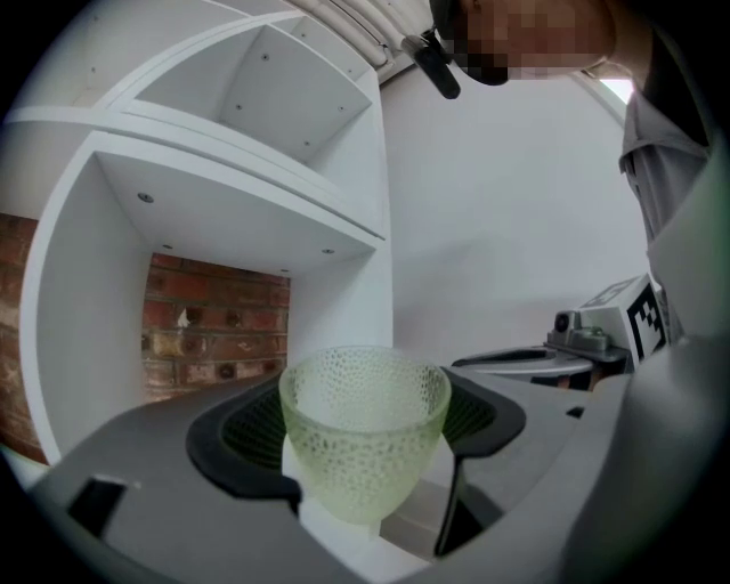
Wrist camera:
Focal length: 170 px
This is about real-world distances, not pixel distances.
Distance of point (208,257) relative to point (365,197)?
About 9.6 inches

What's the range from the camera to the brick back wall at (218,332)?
About 11.3 inches

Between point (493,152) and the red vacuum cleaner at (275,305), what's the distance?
Not found

